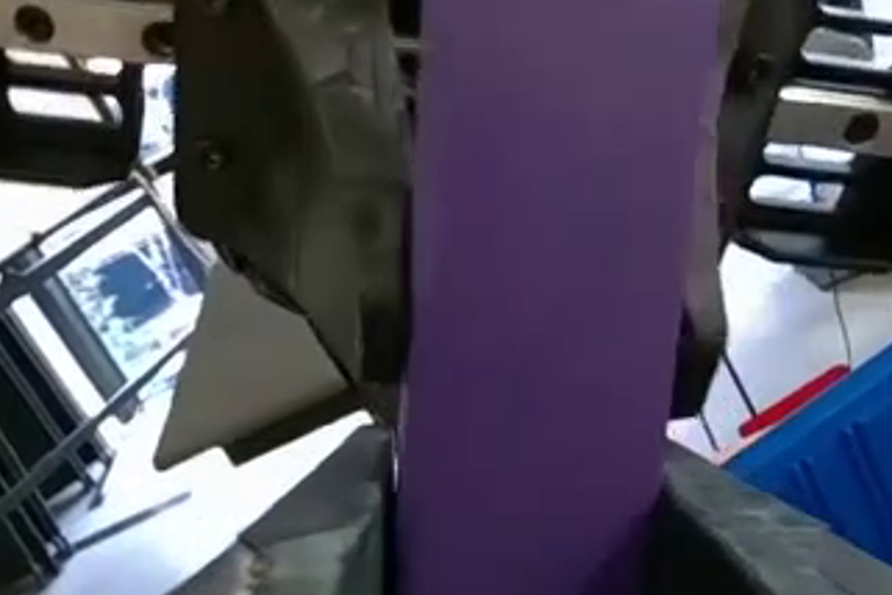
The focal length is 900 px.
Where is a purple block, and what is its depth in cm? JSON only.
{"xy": [568, 98], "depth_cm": 8.1}
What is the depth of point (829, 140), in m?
0.16
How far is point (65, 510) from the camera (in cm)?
290.7
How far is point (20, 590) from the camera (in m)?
2.59
